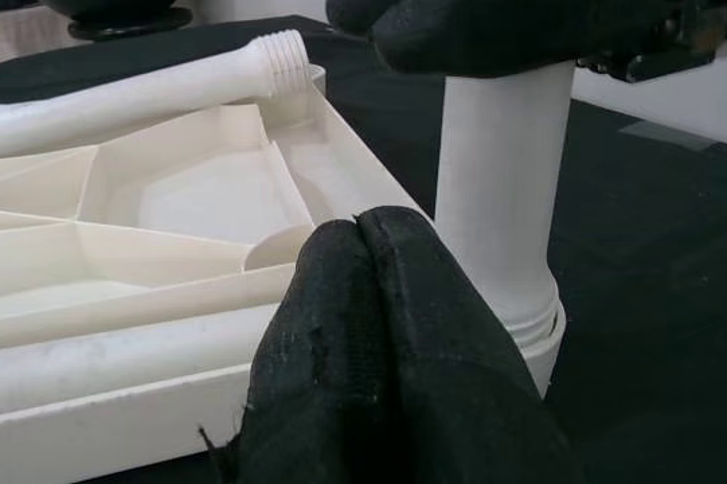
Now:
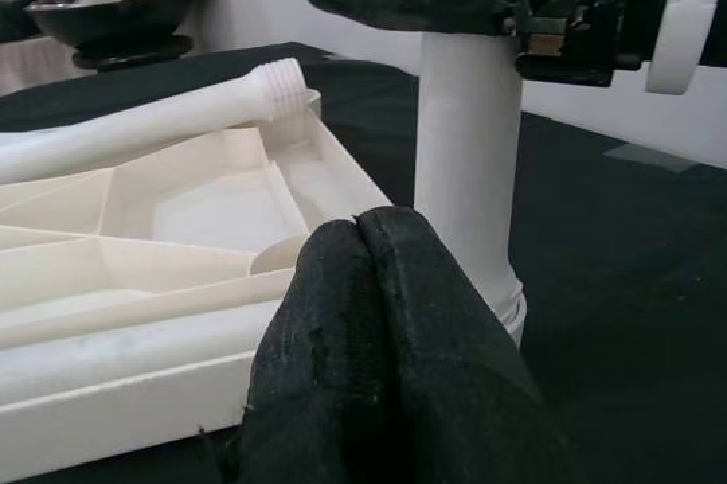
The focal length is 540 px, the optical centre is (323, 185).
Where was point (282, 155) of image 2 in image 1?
[284, 135]
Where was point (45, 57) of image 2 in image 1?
[39, 26]
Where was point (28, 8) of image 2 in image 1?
out of view
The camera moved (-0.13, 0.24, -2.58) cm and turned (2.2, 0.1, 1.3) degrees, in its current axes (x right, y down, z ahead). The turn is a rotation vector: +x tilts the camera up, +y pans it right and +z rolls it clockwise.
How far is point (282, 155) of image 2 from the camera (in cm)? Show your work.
In image 1: (284, 135)
Lens distortion: small
Without the rotation = (284, 135) rotated by (-2.2, -0.1, -1.3) degrees = (282, 157)
Disparity in y = 157 − 155 = 2 px, too small to triangulate
Depth by eye ≈ 40.3 cm
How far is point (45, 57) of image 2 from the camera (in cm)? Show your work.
In image 1: (39, 26)
Lens distortion: small
Without the rotation = (39, 26) rotated by (-2.2, -0.1, -1.3) degrees = (37, 55)
Disparity in x = 37 − 45 = -8 px, too small to triangulate
Depth by eye ≈ 122.5 cm
